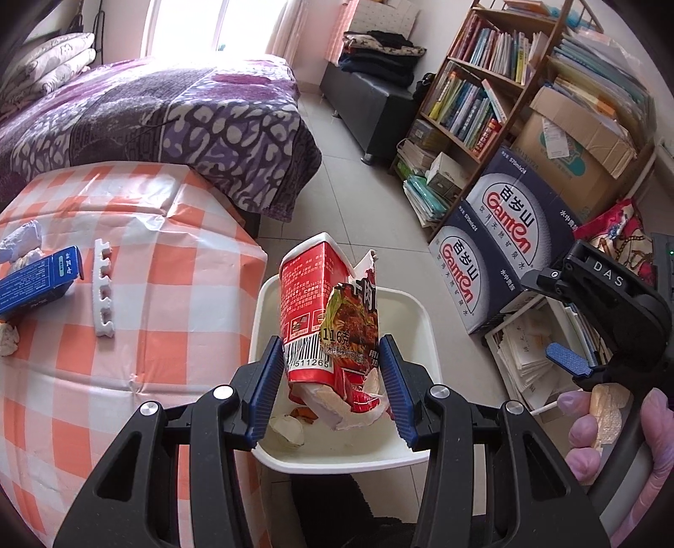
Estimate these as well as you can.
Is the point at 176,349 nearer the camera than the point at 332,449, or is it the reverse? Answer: the point at 176,349
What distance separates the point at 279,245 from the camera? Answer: 69.5 cm
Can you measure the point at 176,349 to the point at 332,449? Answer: 34.4 cm
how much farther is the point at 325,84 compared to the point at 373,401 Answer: 165.3 cm
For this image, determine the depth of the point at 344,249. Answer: 76.4 cm
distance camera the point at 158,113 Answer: 34.8 cm
